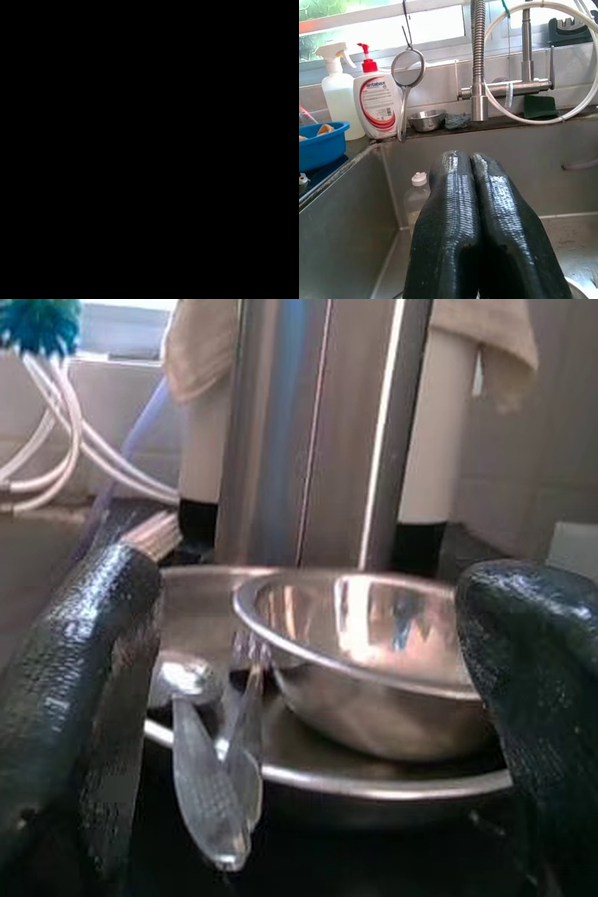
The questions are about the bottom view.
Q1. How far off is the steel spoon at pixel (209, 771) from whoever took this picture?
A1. 7.5 inches

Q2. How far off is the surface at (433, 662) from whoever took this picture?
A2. 12.0 inches

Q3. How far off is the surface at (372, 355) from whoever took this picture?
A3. 14.7 inches

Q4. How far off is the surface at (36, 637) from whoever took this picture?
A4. 2.8 inches

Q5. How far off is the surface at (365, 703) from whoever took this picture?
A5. 9.3 inches

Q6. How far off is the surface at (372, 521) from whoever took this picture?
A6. 16.0 inches

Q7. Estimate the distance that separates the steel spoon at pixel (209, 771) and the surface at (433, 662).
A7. 5.7 inches

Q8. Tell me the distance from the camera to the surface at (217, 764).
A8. 7.6 inches

